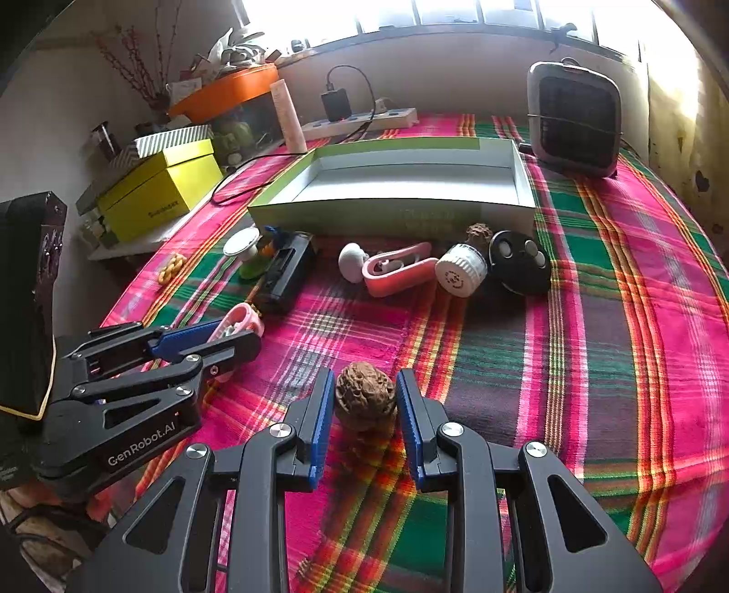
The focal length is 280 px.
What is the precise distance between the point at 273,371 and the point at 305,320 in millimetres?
40

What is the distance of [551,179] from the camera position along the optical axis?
0.231 meters

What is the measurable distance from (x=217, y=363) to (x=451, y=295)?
0.451ft

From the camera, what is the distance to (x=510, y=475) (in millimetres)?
62

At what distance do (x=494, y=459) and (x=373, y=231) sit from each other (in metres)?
0.182

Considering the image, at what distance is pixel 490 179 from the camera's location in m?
0.242

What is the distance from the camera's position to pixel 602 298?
0.435ft

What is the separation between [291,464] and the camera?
68 mm

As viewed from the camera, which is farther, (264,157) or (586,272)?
(264,157)

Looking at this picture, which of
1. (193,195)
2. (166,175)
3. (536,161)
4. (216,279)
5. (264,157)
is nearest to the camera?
(216,279)

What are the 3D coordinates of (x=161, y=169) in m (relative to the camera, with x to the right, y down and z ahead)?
(-0.342, -0.233, 0.345)

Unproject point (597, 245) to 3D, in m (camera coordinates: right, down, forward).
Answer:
(0.185, -0.048, 0.160)

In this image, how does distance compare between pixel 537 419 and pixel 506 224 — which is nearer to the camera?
pixel 537 419

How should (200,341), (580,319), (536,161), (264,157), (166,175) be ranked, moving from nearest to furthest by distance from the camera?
1. (580,319)
2. (200,341)
3. (536,161)
4. (166,175)
5. (264,157)

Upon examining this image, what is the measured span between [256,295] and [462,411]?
14.4 cm

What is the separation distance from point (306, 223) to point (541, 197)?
0.222 metres

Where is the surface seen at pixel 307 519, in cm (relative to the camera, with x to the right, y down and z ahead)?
(-2.5, 9.7, 9.9)

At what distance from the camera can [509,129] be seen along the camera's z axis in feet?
1.187

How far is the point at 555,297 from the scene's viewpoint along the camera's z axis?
0.144 m

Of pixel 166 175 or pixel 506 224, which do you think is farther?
pixel 166 175

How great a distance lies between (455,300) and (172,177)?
0.480 m

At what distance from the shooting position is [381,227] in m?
0.208

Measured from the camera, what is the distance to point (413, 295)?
0.172 metres
